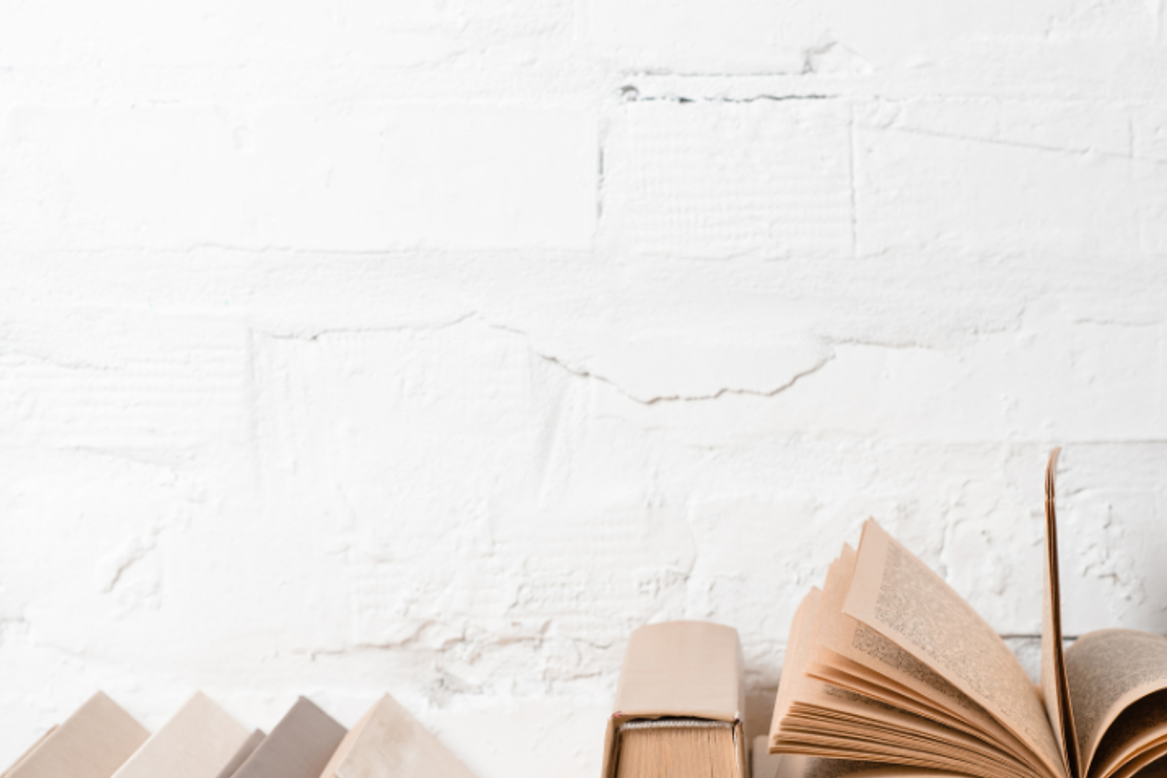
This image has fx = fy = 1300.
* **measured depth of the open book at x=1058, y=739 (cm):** 49.1
